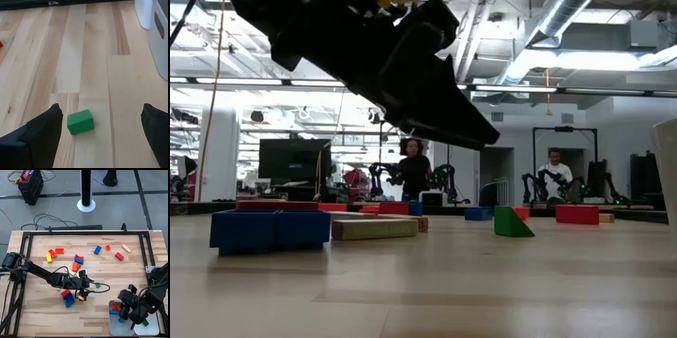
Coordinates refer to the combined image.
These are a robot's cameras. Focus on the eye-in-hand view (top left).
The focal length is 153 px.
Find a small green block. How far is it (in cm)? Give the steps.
Location: (80, 121)
Edges: (67, 126), (92, 118)
Size in the image = √((92 - 67)² + (126 - 118)²) = 26 px
True size ≈ 3.1 cm
Depth = focal length × true size / size in the image = 153 × 3.1 / 26 = 18.2 cm
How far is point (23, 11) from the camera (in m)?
0.420
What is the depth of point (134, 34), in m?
0.311
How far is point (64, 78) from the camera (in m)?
0.252
